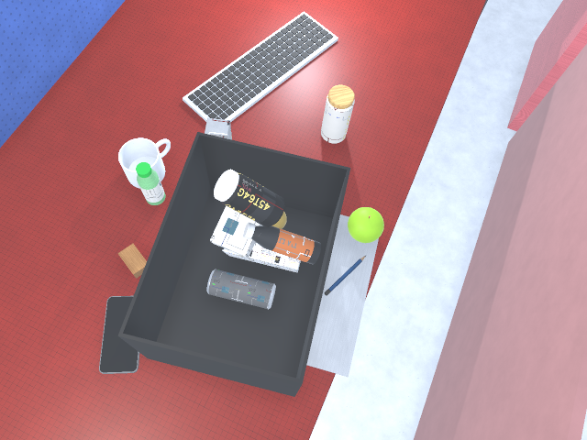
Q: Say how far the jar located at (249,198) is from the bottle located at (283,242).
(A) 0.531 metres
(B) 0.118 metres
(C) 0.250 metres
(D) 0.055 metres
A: (B) 0.118 metres
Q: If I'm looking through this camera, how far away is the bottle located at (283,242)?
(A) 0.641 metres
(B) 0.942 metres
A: (B) 0.942 metres
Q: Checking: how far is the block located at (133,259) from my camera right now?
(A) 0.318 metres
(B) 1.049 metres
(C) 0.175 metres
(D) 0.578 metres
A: (B) 1.049 metres
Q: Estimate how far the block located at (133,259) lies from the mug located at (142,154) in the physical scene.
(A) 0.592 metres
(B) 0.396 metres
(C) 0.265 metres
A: (C) 0.265 metres
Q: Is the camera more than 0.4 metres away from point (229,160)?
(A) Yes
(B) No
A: (A) Yes
